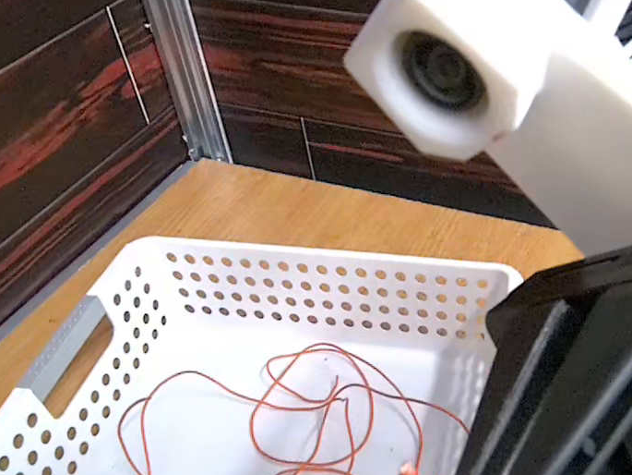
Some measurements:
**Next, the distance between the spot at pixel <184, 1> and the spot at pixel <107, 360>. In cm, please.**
40.0

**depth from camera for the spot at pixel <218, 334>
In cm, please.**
52.6

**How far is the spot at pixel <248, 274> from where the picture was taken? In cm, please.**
49.0

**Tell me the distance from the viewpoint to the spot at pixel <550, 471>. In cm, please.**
10.1

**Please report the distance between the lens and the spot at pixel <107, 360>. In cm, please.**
46.2

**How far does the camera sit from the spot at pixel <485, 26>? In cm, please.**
11.7

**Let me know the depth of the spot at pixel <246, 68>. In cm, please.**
73.8

